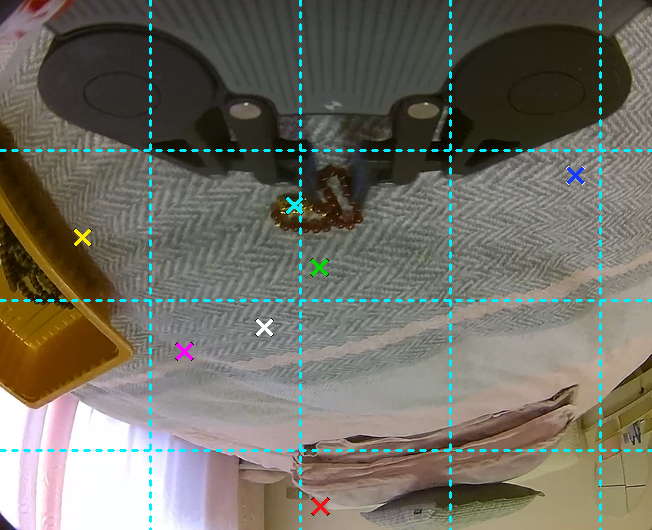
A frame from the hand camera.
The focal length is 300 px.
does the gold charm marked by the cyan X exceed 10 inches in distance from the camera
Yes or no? no
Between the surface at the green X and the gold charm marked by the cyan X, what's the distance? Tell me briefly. About 1.8 inches, straight-line.
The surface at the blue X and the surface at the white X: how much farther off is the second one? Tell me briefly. About 3.9 inches.
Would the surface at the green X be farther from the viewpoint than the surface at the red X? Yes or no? no
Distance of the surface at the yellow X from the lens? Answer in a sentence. It's 6.5 inches away.
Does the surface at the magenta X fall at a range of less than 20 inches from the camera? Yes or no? yes
